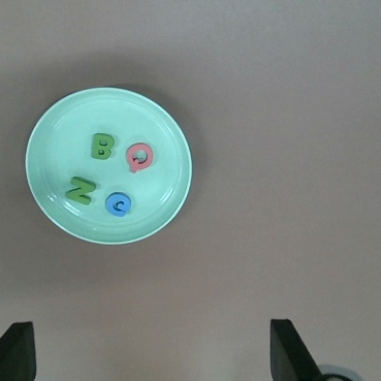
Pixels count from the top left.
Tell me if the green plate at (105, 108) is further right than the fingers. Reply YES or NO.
NO.
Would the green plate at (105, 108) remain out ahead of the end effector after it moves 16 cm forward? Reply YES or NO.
YES.
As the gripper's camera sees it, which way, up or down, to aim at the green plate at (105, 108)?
up
